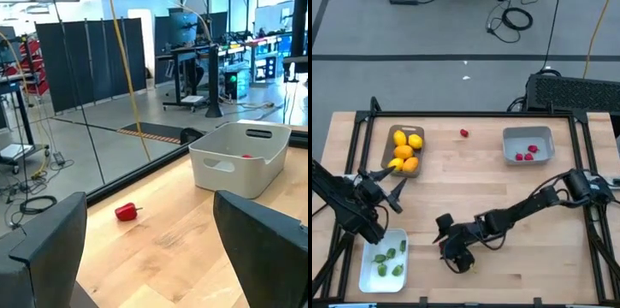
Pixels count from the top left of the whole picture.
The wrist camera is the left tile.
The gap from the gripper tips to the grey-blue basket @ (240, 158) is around 401 millimeters.
